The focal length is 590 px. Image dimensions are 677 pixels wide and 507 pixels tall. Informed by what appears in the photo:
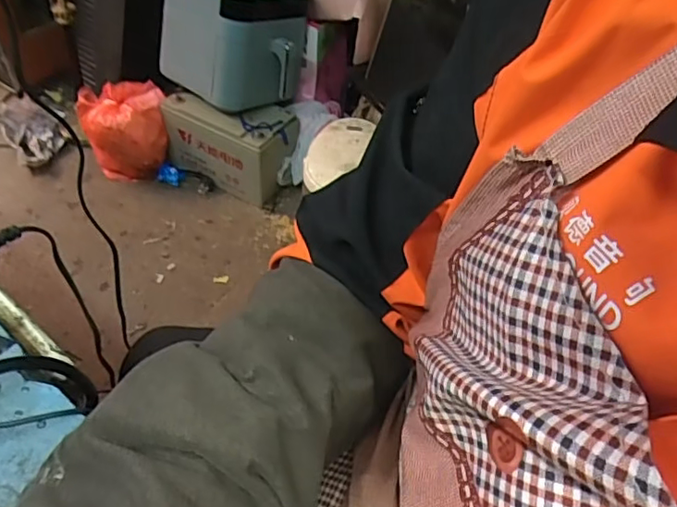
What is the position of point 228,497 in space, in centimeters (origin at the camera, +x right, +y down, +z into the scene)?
(-4.4, 9.7, 23.4)

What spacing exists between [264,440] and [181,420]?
0.04m

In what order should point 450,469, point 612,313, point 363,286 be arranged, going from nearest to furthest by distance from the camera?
point 612,313 < point 450,469 < point 363,286

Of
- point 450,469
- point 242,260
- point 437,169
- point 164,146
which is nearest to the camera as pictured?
point 450,469

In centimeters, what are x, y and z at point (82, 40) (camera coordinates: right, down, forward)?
(-75.0, -62.5, 172.3)

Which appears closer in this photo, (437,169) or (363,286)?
(437,169)

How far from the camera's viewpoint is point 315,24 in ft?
5.55

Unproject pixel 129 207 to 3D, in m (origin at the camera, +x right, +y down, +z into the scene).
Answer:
(-0.583, -0.127, 1.634)

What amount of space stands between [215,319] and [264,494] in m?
1.21

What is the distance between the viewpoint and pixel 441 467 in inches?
9.03

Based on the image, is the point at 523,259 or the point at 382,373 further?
the point at 382,373

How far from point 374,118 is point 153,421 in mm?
1460

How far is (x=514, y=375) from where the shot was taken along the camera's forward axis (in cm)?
20.5

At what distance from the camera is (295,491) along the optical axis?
0.844ft

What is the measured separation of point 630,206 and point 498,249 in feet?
0.17

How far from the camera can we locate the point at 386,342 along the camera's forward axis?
1.113 feet

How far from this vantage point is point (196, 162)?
1715 mm

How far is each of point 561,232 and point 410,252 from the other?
0.12 m

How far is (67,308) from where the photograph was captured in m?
1.42

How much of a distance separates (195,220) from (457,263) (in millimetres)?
1435

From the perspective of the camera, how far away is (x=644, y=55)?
189 mm

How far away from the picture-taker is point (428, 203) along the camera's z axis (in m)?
0.28

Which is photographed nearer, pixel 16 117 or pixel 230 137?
pixel 230 137
